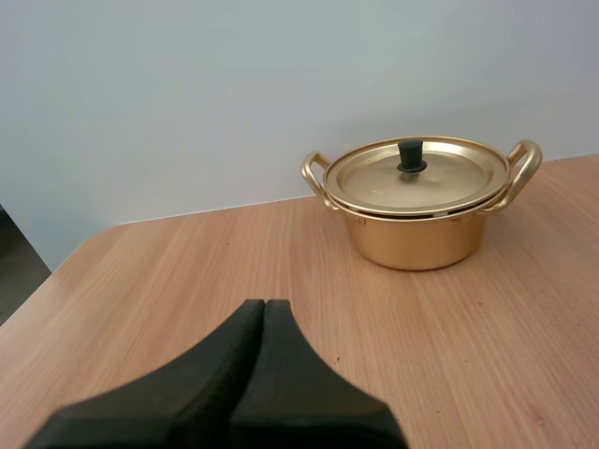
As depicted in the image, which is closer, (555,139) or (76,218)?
(555,139)

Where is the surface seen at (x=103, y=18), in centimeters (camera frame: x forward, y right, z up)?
(39.0, -21.9, 22.3)

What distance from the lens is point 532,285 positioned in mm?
291

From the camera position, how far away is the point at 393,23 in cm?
39.0

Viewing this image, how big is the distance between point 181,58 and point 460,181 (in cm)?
32.9

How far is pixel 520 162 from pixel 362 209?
0.506 feet

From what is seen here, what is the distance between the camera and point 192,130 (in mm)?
454

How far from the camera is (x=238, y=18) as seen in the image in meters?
0.39

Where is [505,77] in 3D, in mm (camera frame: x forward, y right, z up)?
(416, 231, 170)

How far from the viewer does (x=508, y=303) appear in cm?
27.9

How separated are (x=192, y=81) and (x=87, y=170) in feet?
0.64

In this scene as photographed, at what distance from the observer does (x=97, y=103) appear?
0.44 m

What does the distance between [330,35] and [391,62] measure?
0.07m

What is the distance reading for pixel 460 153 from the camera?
0.36 m

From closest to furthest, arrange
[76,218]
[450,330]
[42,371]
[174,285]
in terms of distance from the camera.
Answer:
[450,330]
[42,371]
[174,285]
[76,218]

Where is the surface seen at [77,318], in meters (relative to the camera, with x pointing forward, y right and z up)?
(0.357, -0.227, -0.094)

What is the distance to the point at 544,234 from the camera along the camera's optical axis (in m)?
0.34

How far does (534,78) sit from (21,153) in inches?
25.30

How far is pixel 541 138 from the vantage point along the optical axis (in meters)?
0.45

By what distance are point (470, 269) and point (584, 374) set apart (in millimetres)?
113

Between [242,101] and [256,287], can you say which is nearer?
[256,287]

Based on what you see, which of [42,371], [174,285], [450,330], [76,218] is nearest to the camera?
[450,330]

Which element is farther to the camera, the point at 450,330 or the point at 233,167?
the point at 233,167
